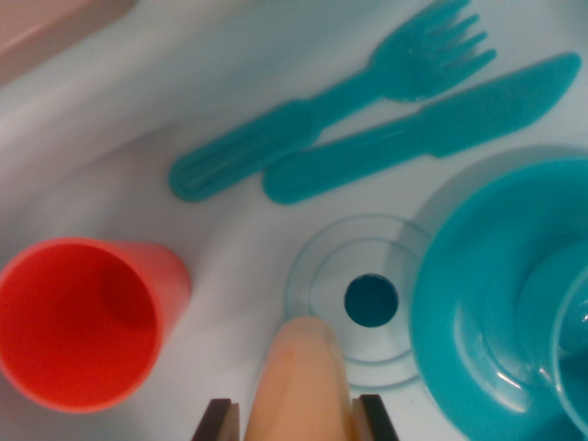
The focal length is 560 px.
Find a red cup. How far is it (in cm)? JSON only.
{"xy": [90, 308], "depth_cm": 17.4}
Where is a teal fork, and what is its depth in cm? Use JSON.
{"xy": [424, 59], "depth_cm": 17.5}
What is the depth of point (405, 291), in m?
0.186
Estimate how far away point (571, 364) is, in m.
0.176
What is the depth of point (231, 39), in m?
0.133
